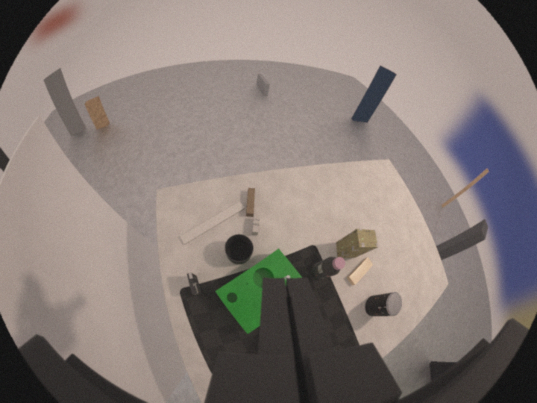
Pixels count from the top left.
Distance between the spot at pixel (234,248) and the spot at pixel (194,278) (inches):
5.8
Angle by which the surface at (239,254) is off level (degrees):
0
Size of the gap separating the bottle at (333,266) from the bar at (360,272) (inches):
3.0
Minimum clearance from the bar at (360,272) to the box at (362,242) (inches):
1.1
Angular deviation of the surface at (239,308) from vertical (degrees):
90
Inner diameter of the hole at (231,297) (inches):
1.0
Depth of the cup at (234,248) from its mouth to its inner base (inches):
2.3
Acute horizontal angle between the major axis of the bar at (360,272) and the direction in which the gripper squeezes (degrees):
35
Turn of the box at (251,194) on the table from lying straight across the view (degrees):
90
